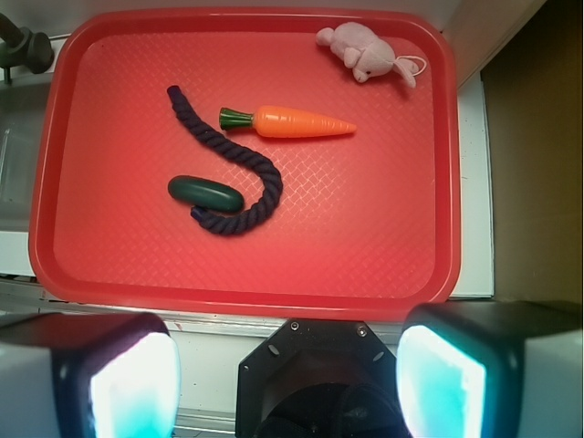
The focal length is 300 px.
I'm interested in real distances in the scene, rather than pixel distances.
| pixel (15, 202) → pixel (185, 59) length | 9 inches. |
| lens-to-pixel (303, 70) distance | 12 inches. |
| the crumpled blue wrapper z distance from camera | Not in frame. |
| the plastic pickle range from camera | 11 inches. |
